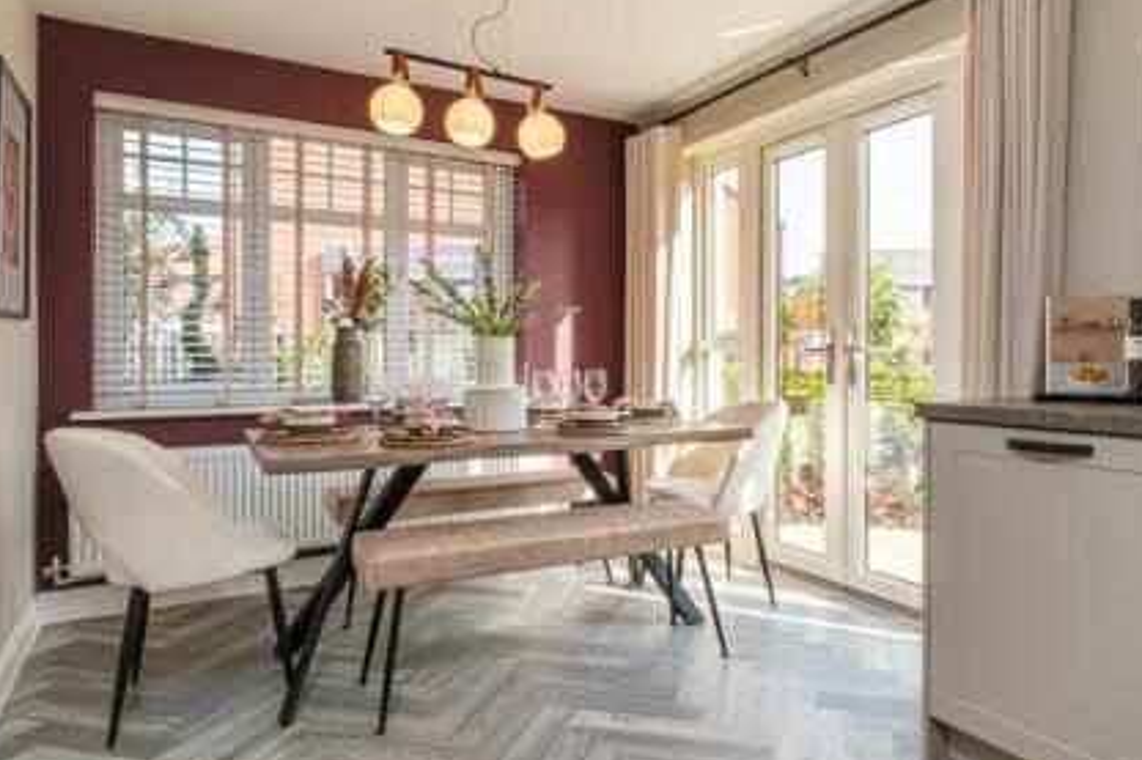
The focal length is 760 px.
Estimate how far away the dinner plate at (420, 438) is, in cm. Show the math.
Edges: (378, 440), (471, 440)
True span ≈ 28.5 cm
Apparent span = 471 − 378 = 93 px
Depth = focal length × true span / apparent span = 760 × 28.5 / 93 = 232.9 cm
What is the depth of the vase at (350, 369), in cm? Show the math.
Edges: (348, 324), (348, 404)
True span ≈ 31.3 cm
Apparent span = 404 − 324 = 80 px
Depth = focal length × true span / apparent span = 760 × 31.3 / 80 = 297.4 cm
